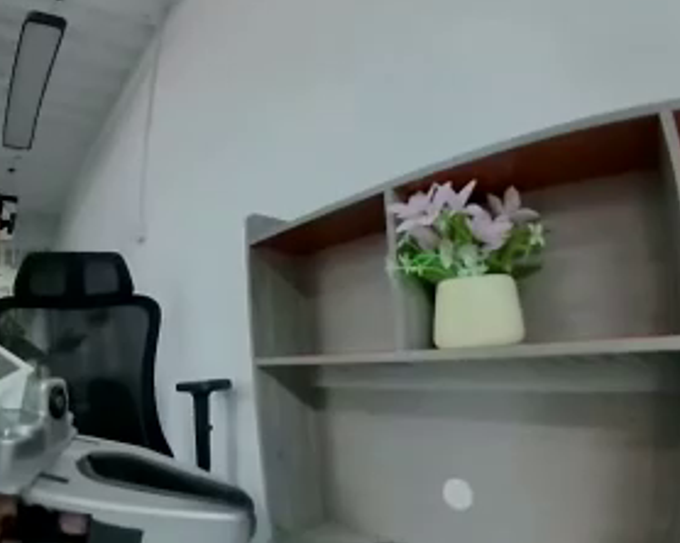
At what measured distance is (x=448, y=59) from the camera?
59.6 centimetres

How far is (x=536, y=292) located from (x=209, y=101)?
3.862 ft

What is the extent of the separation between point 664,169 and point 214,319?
3.280 feet

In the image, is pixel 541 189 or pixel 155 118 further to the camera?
pixel 155 118

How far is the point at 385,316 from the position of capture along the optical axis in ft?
1.973

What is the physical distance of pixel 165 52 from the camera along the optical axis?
1.666m

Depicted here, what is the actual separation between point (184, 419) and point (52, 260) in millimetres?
651

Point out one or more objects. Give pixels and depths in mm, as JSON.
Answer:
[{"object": "black swivel chair", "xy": [86, 338], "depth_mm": 1020}]

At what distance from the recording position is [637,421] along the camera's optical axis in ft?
1.091

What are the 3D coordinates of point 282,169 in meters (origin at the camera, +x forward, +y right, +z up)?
(0.865, -0.131, 0.234)

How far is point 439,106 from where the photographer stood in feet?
1.958

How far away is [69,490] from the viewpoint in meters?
0.115

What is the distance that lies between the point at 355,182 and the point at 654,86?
488 mm

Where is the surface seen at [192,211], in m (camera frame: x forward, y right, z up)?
(1.171, -0.467, 0.201)

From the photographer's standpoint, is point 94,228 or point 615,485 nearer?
point 615,485

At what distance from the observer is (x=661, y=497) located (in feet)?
0.951

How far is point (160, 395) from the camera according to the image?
4.073 feet

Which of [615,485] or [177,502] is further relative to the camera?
[615,485]
